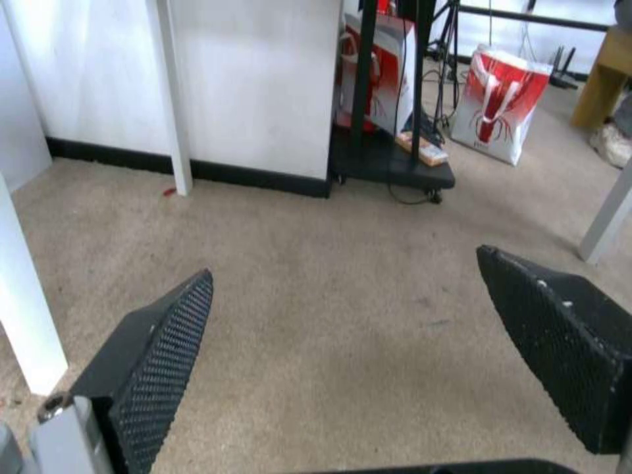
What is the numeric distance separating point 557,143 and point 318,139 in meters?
1.38

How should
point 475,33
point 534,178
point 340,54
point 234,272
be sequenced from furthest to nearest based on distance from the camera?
point 475,33 > point 534,178 > point 340,54 > point 234,272

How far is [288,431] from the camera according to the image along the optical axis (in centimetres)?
51.8

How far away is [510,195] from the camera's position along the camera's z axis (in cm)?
115.8

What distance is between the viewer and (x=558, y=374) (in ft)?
0.27

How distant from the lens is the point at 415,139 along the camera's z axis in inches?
40.73

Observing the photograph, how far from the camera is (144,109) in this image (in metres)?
0.93

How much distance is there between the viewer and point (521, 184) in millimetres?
1235

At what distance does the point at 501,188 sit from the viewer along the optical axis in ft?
3.91

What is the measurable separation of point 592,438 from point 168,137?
0.96m

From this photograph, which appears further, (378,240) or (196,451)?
(378,240)

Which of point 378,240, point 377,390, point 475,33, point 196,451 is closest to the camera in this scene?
point 196,451

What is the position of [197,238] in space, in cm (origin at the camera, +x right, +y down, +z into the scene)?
(-31.0, -0.7, 82.0)

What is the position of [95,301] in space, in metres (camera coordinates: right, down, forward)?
(-0.461, 0.092, 0.654)

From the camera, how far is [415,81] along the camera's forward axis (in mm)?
961

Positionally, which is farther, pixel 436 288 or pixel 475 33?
pixel 475 33

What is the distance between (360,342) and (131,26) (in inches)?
33.22

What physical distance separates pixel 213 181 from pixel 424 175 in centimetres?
67.3

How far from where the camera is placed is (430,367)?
0.63m

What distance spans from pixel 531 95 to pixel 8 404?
64.03 inches

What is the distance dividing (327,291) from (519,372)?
414mm

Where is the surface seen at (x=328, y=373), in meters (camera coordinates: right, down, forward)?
(0.019, 0.184, 0.597)

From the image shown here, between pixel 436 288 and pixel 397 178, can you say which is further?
pixel 397 178
